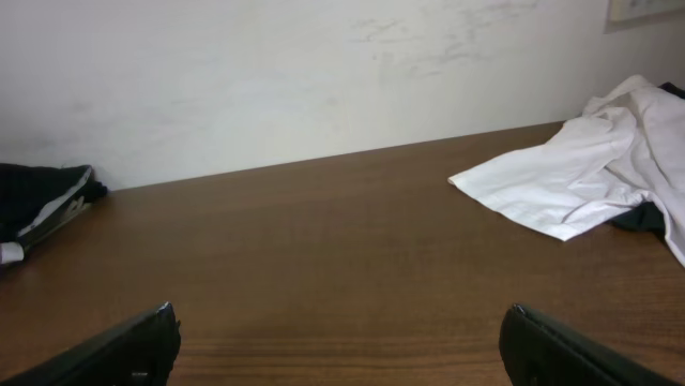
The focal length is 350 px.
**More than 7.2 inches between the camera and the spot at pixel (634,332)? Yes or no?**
yes

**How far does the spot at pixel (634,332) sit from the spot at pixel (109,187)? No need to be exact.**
around 33 inches

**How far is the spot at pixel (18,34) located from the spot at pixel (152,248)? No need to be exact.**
around 17 inches

